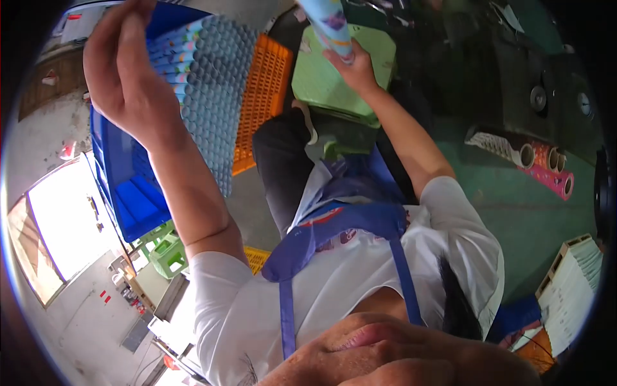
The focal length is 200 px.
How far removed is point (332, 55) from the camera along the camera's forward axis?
306 mm

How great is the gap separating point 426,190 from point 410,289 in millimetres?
208

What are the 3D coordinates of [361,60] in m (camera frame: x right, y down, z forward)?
(0.099, -0.252, 0.298)

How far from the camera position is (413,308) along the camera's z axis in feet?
0.510

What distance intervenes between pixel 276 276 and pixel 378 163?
37.9 centimetres

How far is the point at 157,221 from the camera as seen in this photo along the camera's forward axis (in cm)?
49.0

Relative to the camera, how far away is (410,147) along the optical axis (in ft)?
1.130

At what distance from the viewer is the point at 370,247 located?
24.4cm

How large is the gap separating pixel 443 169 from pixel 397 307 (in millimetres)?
293

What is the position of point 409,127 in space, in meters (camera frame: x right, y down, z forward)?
(0.197, -0.135, 0.336)

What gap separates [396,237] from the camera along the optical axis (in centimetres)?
23.0

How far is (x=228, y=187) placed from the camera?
0.717 meters

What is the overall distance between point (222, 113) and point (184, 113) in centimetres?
14.3

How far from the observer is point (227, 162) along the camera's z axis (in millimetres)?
658

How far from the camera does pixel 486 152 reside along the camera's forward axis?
741 mm

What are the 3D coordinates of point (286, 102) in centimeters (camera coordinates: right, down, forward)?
(-12.3, -50.5, 98.8)

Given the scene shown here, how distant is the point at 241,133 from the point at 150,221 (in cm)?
51.0

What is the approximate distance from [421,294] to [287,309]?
0.147 m
